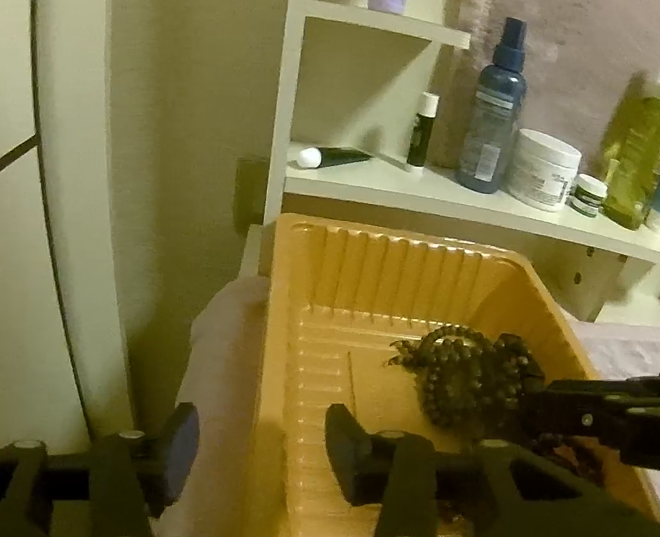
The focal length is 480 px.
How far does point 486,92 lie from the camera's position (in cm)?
35.1

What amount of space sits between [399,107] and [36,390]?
1.435 feet

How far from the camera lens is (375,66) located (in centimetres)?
38.7

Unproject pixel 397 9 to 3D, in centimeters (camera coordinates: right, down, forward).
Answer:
(5.4, -18.7, 30.7)

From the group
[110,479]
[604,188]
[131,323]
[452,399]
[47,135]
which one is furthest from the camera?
[131,323]

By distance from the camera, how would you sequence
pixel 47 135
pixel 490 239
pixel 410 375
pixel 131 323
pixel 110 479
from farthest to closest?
pixel 131 323
pixel 490 239
pixel 47 135
pixel 410 375
pixel 110 479

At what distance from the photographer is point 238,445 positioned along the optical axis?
245 millimetres

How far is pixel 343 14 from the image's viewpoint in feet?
0.917

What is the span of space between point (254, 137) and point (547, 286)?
341 mm

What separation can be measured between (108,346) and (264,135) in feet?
0.957

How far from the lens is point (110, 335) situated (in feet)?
1.589

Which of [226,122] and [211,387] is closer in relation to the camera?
[211,387]

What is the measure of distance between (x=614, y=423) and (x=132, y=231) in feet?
1.487

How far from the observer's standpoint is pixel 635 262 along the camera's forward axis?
0.507 m

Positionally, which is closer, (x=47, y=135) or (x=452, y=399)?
(x=452, y=399)

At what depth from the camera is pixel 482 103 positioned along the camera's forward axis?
355mm

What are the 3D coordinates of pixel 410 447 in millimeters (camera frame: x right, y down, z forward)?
(17, 36, 92)

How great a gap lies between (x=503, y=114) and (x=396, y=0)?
0.121 metres

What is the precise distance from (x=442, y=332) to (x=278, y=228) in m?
0.146

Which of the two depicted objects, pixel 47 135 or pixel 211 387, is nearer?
pixel 211 387

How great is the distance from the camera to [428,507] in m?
0.070

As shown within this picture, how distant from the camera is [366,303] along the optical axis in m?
0.366

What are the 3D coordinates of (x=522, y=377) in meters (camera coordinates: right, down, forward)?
(0.121, 0.065, 0.273)
